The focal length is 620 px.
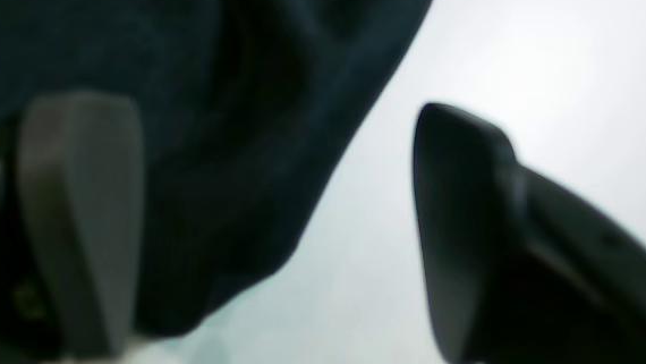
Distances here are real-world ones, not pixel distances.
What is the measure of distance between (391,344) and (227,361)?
0.051 m

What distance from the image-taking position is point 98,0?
0.503ft

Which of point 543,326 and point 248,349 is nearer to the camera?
point 543,326

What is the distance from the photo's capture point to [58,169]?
75 mm

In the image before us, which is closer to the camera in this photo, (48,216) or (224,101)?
(48,216)

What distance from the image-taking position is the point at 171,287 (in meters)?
0.149

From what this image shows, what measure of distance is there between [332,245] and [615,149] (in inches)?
4.15

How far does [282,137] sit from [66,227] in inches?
3.33

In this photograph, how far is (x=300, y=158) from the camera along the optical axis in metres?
0.159

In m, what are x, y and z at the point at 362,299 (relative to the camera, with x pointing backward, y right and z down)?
(-0.190, 0.011, 0.036)

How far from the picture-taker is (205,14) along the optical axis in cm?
16.1

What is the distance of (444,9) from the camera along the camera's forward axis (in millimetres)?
205

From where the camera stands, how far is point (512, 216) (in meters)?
0.079

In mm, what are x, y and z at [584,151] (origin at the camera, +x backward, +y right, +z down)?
(-215, 87, -10)

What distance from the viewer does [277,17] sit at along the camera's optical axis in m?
0.160

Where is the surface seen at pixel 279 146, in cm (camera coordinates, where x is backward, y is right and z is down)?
(-15.6, -1.1, -0.9)

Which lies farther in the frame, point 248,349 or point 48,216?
point 248,349

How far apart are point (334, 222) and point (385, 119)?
36 millimetres

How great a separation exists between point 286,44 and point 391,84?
48 millimetres

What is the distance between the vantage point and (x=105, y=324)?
0.280 ft

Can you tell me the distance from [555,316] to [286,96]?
10.0 cm
